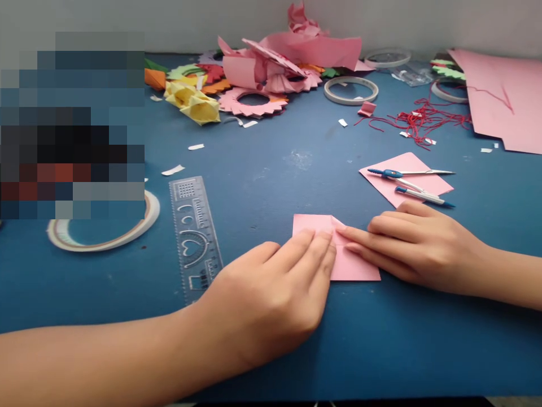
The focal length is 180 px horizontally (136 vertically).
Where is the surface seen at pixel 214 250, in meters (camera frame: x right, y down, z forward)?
(-0.051, 0.059, 0.184)

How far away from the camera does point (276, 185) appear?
0.206 meters

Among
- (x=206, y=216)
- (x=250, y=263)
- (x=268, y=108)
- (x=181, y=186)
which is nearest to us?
(x=250, y=263)

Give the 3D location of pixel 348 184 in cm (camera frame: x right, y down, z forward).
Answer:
(9.0, -3.0, 19.1)

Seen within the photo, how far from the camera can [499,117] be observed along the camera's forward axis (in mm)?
193

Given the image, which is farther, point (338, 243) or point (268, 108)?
point (268, 108)

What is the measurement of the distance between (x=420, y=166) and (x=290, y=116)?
0.661ft

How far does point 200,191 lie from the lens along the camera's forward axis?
218 millimetres

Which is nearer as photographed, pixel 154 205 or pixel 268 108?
pixel 154 205

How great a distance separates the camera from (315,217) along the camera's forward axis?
17.7 centimetres

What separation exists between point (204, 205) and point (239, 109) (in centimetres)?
18.7

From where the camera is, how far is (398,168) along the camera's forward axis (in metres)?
0.182

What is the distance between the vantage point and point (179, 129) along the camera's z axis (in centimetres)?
26.9

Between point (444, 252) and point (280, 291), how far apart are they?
10.9 centimetres

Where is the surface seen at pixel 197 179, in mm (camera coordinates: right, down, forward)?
(-79, -36, 226)

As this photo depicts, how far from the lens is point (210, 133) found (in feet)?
0.859

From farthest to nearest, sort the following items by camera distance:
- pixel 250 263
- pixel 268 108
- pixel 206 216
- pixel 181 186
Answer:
pixel 268 108, pixel 181 186, pixel 206 216, pixel 250 263

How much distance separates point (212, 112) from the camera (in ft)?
0.856

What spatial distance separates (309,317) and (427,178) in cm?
22.0

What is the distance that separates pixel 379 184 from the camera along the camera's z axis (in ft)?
0.601

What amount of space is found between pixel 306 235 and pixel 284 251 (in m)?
0.032

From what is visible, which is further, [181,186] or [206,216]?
[181,186]

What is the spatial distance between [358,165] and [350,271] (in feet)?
0.517
